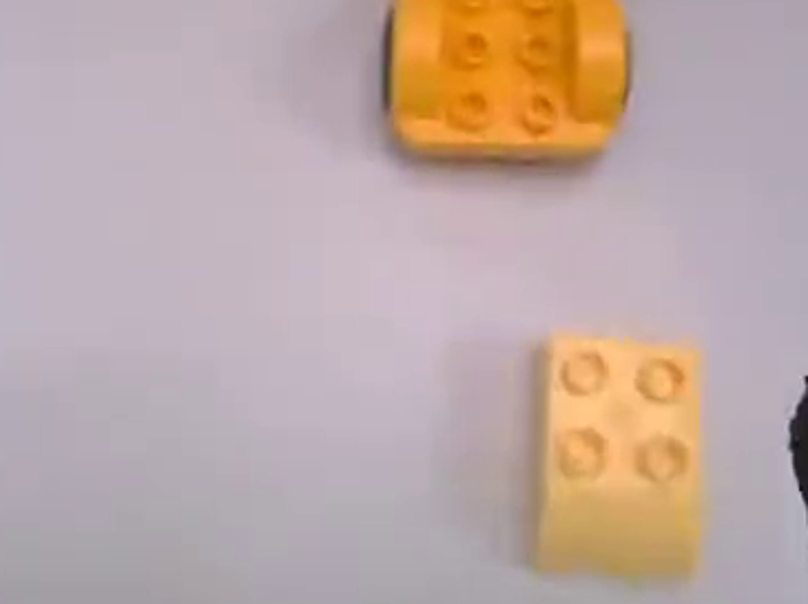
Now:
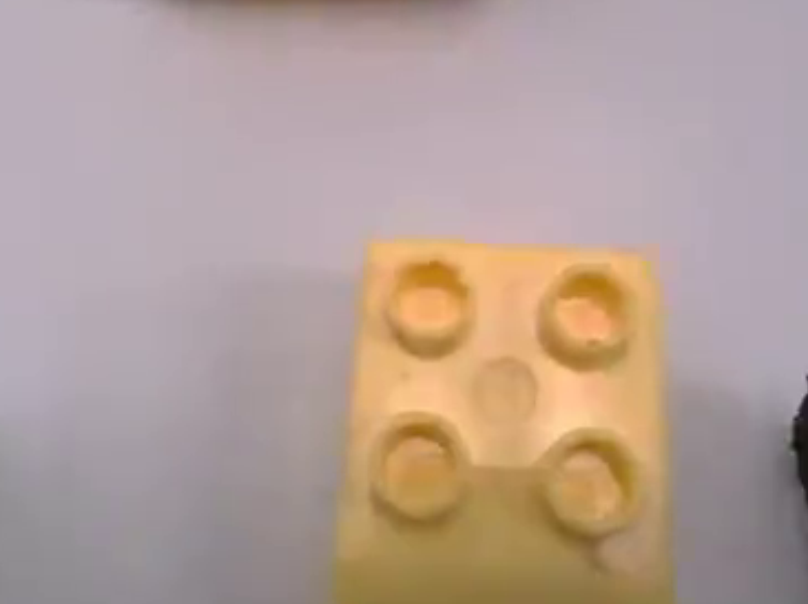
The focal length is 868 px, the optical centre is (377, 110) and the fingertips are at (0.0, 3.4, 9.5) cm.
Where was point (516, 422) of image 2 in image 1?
[628, 430]
